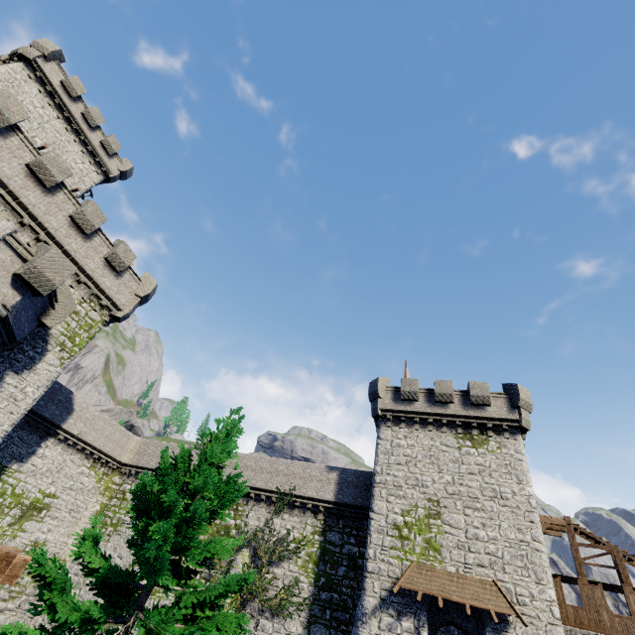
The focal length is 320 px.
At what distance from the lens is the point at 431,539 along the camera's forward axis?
1917 cm

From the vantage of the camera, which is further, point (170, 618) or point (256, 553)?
point (256, 553)

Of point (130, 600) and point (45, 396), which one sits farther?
point (45, 396)

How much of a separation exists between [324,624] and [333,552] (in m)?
3.74

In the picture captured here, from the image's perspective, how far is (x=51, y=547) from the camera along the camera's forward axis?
25.6 meters

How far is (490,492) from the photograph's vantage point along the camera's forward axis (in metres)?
20.1

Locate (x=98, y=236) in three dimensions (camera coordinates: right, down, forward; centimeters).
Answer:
(-1429, -528, 2073)

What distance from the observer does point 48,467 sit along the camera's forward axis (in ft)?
83.5

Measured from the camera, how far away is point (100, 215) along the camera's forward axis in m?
20.3

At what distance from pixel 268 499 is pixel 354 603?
9202mm

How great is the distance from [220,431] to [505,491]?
778 inches

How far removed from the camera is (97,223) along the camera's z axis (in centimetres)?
2014

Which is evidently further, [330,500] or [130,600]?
[330,500]

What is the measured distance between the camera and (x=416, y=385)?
25438 millimetres

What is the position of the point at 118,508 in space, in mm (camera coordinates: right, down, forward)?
(-17877, 17163, 28531)

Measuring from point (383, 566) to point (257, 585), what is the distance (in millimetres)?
9299

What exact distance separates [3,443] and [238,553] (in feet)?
61.5

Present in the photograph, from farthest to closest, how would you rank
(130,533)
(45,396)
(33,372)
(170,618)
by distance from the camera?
1. (130,533)
2. (45,396)
3. (33,372)
4. (170,618)

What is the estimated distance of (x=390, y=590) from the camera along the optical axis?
59.0ft

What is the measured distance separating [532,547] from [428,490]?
5.89 metres

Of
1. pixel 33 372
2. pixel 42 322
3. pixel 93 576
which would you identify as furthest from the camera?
pixel 33 372

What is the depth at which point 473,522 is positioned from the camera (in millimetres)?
19234

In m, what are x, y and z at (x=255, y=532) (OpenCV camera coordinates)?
(-4.78, 16.57, 24.48)
